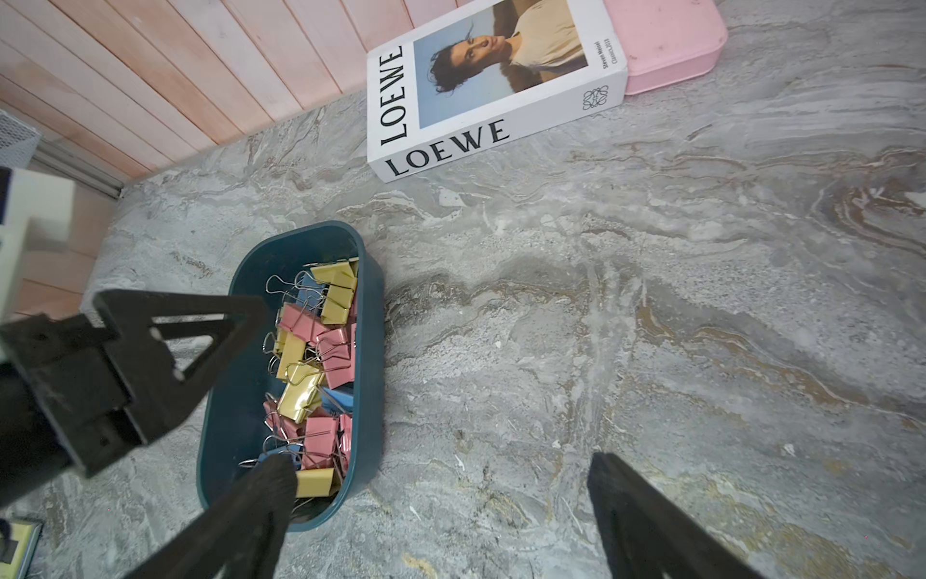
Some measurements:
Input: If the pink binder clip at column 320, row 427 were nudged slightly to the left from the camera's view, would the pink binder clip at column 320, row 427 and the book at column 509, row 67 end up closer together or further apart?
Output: further apart
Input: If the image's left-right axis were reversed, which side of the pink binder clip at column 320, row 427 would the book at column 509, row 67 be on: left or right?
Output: left
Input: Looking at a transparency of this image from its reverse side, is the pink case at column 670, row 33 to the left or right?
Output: left
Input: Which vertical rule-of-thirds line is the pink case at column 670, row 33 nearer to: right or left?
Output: right
